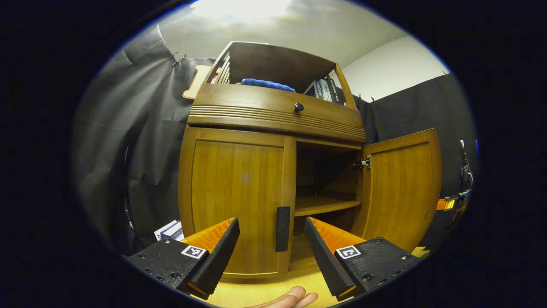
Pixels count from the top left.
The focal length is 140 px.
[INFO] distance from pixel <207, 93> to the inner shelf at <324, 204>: 50.8 centimetres
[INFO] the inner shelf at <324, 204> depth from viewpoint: 39.5 centimetres
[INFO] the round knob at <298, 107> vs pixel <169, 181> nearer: the round knob at <298, 107>
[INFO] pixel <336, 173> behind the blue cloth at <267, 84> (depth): 18.4 centimetres
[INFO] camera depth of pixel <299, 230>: 65.2 centimetres
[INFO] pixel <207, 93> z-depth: 28.9 centimetres
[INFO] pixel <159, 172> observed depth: 47.8 centimetres
